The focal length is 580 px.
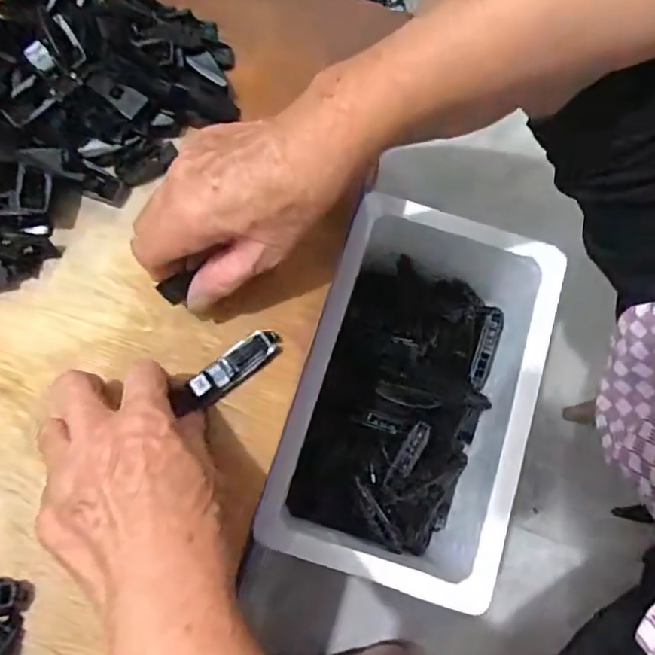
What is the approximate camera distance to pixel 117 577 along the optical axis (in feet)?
0.758

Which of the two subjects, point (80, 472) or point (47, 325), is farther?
point (47, 325)

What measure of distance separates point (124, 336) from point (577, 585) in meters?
0.576

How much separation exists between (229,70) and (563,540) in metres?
0.586

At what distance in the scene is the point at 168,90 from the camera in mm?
366

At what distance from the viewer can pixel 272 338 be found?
0.352 m

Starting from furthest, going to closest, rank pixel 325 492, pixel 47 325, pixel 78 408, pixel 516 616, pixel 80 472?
pixel 516 616
pixel 325 492
pixel 47 325
pixel 78 408
pixel 80 472

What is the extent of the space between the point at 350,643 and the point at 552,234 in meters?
0.510

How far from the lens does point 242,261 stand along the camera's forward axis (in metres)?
0.307

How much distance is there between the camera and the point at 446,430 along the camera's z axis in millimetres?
542

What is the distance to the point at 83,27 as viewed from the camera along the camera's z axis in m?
0.366

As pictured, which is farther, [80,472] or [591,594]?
[591,594]

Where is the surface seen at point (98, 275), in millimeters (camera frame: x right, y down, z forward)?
(-142, -32, 358)

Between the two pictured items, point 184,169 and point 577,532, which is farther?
point 577,532

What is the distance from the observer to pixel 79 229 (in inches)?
14.37

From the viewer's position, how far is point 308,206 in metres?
0.286

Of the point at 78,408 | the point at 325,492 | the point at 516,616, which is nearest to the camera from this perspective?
the point at 78,408

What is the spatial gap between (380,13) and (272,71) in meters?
0.093

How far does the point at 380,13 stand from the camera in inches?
16.47

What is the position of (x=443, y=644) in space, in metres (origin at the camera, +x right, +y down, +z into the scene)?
(0.127, 0.347, 0.632)

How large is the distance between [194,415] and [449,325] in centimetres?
30.8

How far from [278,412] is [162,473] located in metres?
0.105

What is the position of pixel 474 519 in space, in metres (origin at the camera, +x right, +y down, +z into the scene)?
(0.120, 0.157, 0.471)
